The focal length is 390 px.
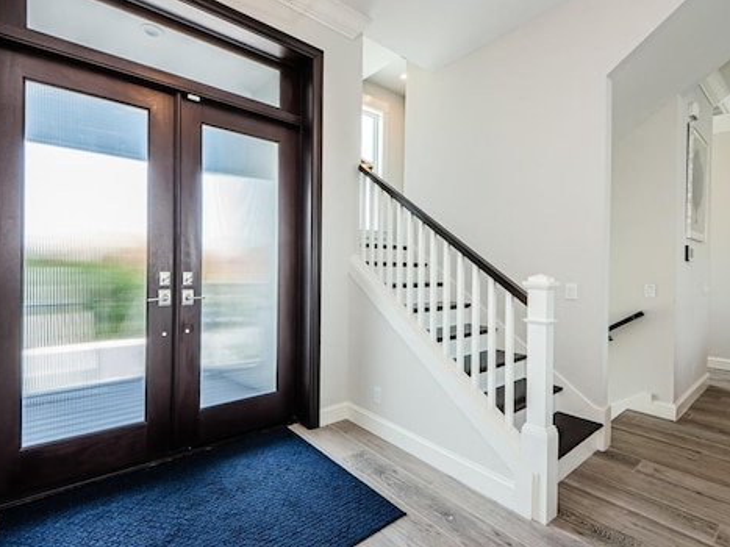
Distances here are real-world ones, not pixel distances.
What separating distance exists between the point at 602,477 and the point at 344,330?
1.84 meters

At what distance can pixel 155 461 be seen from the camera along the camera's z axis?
7.38 feet

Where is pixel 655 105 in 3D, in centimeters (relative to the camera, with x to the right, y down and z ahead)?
(242, -142, 352)

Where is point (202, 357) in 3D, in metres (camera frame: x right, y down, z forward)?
(-1.05, 0.53, 2.43)

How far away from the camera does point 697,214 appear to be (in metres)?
4.16

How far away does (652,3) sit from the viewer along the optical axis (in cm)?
262

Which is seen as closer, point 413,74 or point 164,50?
point 164,50

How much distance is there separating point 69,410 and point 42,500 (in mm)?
437

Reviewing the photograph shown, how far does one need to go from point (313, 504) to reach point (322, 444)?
0.66 meters

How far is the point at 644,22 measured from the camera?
2.65m

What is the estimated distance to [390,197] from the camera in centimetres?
296

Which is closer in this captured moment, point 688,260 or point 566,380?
point 566,380

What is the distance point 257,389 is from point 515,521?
170 centimetres

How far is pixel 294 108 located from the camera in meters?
2.87

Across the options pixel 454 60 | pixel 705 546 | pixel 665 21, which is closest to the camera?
pixel 705 546

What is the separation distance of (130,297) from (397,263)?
1749 millimetres

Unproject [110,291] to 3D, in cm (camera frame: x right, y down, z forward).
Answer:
(-142, 10, 205)

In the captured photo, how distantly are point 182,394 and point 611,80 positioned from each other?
356 cm

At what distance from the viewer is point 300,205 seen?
285cm

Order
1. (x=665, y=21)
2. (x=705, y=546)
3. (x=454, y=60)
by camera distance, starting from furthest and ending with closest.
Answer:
(x=454, y=60), (x=665, y=21), (x=705, y=546)

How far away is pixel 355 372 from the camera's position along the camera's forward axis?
3.01 m

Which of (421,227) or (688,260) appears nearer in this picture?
(421,227)

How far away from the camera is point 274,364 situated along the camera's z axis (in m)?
2.78
